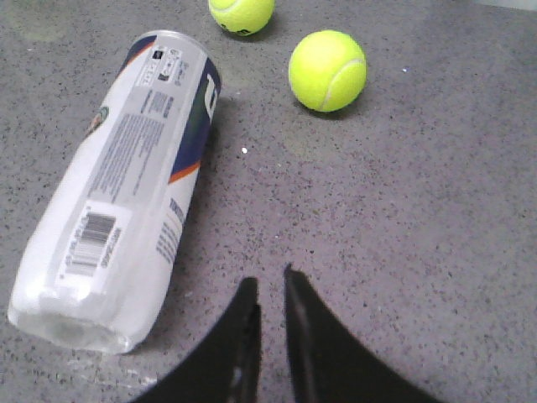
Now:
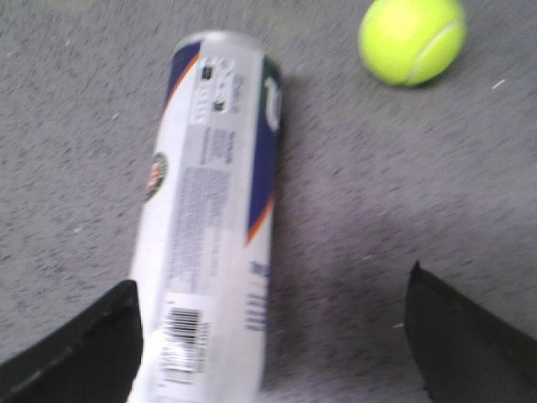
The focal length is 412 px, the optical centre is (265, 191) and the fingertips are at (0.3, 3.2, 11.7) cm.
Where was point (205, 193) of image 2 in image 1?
[138, 133]
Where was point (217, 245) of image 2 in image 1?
[142, 173]
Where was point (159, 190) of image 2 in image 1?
[97, 130]
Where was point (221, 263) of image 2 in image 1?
[144, 187]
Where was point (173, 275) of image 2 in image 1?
[96, 188]
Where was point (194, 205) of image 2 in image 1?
[126, 140]
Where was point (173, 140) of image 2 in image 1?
[118, 96]
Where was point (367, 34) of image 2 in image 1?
[294, 61]
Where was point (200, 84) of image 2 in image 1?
[150, 61]
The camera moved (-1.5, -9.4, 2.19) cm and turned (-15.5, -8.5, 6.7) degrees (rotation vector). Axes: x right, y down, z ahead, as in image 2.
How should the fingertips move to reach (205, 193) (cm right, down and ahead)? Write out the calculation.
Match in image 1: (138, 133)
Lens distortion: small
Corrected for the turn = (138, 133) rotated by (15.5, 8.5, -6.7) degrees = (183, 29)
Shift in y = 29 − 193 = -164 px
Pixels from centre = 29 − 191 = -162 px
Depth = (focal length × move down − pixels from centre × move ahead) / shift = (412 × (-9.4) − (-162) × 2.19) / (-164) = (-3872.8 − (-354.78)) / (-164) = -3518.02 / (-164) = 21.5 cm
Right of the camera = (x − centre x) × depth / focal length = (205 − 265) × 21.5 / 412 = -3.1 cm
Down from the camera = (y − centre y) × depth / focal length = (193 − 191) × 21.5 / 412 = 0.1 cm
From the fingertips = (right, down, depth) − fingertips = (-3.1, 0.1, 21.5) − (0.3, 3.2, 11.7) = (-3.4, -3.1, 9.8) cm
Would closing now pinch that exact spot? no
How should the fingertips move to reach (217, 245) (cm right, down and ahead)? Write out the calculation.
Match in image 1: (142, 173)
Lens distortion: small
Corrected for the turn = (142, 173) rotated by (15.5, 8.5, -6.7) degrees = (195, 71)
Shift in y = 71 − 245 = -174 px
Pixels from centre = 71 − 191 = -120 px
Depth = (focal length × move down − pixels from centre × move ahead) / shift = (412 × (-9.4) − (-120) × 2.19) / (-174) = (-3872.8 − (-262.8)) / (-174) = -3610 / (-174) = 20.7 cm
Right of the camera = (x − centre x) × depth / focal length = (217 − 265) × 20.7 / 412 = -2.4 cm
Down from the camera = (y − centre y) × depth / focal length = (245 − 191) × 20.7 / 412 = 2.7 cm
From the fingertips = (right, down, depth) − fingertips = (-2.4, 2.7, 20.7) − (0.3, 3.2, 11.7) = (-2.7, -0.5, 9.0) cm
Would closing now pinch that exact spot? no
